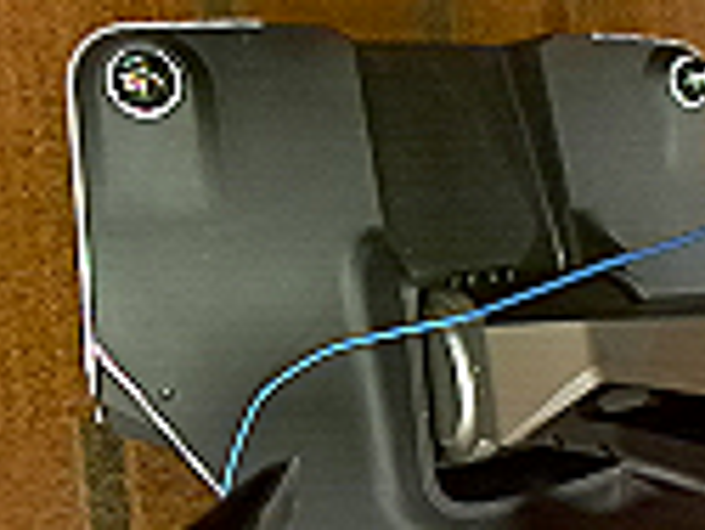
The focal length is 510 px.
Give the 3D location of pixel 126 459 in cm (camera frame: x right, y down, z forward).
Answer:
(-27.9, 24.1, 64.5)

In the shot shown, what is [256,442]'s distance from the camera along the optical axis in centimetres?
37.8

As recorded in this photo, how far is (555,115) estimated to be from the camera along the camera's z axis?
1.607 ft

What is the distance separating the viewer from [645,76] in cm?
52.5

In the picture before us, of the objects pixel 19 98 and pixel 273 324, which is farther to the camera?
pixel 19 98

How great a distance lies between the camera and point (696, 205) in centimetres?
52.9

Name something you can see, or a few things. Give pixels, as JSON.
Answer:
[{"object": "blue cable", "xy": [465, 318]}]

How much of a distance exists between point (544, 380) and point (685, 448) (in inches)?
2.93

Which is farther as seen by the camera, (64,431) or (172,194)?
(64,431)

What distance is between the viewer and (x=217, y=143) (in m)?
0.407

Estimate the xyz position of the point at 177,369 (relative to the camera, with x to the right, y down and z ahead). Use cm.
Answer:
(-12.6, 7.6, 37.6)

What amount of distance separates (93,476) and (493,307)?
0.558 meters

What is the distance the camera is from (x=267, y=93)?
1.384ft

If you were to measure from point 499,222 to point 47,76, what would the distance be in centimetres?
56.2

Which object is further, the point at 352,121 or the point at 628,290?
the point at 352,121

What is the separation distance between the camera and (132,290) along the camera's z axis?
14.91 inches

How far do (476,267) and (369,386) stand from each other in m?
0.159

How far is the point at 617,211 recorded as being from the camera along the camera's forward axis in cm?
50.1
